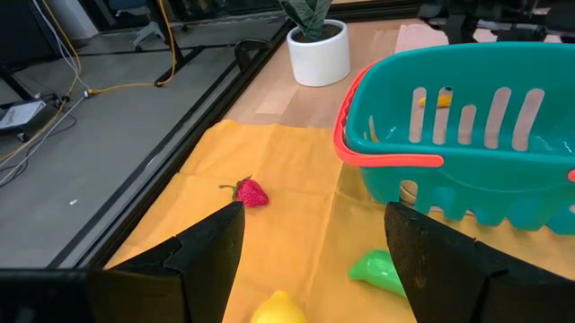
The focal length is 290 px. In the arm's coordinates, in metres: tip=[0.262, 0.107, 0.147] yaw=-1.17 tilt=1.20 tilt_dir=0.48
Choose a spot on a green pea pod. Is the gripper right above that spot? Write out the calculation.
Green pea pod: at (372, 270)
Where the gripper would land: below the picture
Error right in the picture ≈ 0.028 m
Error up in the picture ≈ 0.043 m
Picture right, in the arm's axes = (cos(yaw), sin(yaw)) = (cos(-1.17), sin(-1.17)) = (0.390, -0.921)
Picture up, in the arm's axes = (-sin(yaw), cos(yaw)) = (0.921, 0.390)
Move = error right × picture right + error up × picture up = 0.028 × (0.390, -0.921) + 0.043 × (0.921, 0.390) = (0.051, -0.009) m
Goal = tip + move = (0.262, 0.107) + (0.051, -0.009) = (0.313, 0.098) m
Length of the move = √(0.051² + (-0.009)²) = 0.052 m
Lined up (within 0.02 m)? 0.052 ≥ 0.02, so no
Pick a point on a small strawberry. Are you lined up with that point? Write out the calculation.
Small strawberry: at (248, 192)
Where the gripper would land: below the picture
Error right in the picture ≈ -0.081 m
Error up in the picture ≈ 0.141 m
Picture right, in the arm's axes = (cos(yaw), sin(yaw)) = (cos(-1.17), sin(-1.17)) = (0.390, -0.921)
Picture up, in the arm's axes = (-sin(yaw), cos(yaw)) = (0.921, 0.390)
Move = error right × picture right + error up × picture up = -0.081 × (0.390, -0.921) + 0.141 × (0.921, 0.390) = (0.098, 0.130) m
Goal = tip + move = (0.262, 0.107) + (0.098, 0.130) = (0.360, 0.237) m
Length of the move = √(0.098² + 0.130²) = 0.163 m
Lined up (within 0.02 m)? 0.163 ≥ 0.02, so no
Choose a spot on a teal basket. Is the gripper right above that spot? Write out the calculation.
Teal basket: at (501, 182)
Where the gripper would land: below the picture
Error right in the picture ≈ 0.115 m
Error up in the picture ≈ 0.062 m
Picture right, in the arm's axes = (cos(yaw), sin(yaw)) = (cos(-1.17), sin(-1.17)) = (0.390, -0.921)
Picture up, in the arm's axes = (-sin(yaw), cos(yaw)) = (0.921, 0.390)
Move = error right × picture right + error up × picture up = 0.115 × (0.390, -0.921) + 0.062 × (0.921, 0.390) = (0.102, -0.082) m
Goal = tip + move = (0.262, 0.107) + (0.102, -0.082) = (0.364, 0.025) m
Length of the move = √(0.102² + (-0.082)²) = 0.131 m
Lined up (within 0.02 m)? 0.131 ≥ 0.02, so no
